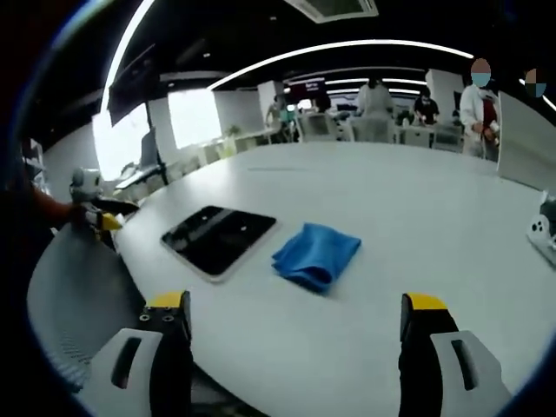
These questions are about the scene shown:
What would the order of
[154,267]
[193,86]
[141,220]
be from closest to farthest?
[154,267], [141,220], [193,86]

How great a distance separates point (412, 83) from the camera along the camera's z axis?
12.762 ft

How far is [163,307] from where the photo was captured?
75 mm

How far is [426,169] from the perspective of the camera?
0.484m

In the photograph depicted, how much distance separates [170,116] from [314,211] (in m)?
5.299

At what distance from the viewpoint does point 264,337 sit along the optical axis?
0.147 meters

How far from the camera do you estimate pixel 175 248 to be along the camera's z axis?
29.0cm

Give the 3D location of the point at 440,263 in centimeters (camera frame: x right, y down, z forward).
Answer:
(20.3, 6.8, 17.5)

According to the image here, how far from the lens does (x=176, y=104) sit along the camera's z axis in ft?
12.171

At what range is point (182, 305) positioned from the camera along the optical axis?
81 millimetres

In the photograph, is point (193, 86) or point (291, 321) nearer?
point (291, 321)

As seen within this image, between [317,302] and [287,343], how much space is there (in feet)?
0.182

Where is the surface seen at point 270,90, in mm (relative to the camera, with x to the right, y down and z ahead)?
(-594, -4184, 5276)

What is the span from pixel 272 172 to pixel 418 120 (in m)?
3.343

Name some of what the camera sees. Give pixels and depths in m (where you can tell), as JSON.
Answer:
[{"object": "cloth", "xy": [316, 254], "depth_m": 0.199}, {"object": "mirror", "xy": [219, 238]}]

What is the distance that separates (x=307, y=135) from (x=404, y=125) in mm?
1556

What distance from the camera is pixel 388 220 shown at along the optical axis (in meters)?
0.283

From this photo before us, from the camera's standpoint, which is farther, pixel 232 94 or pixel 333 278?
pixel 232 94
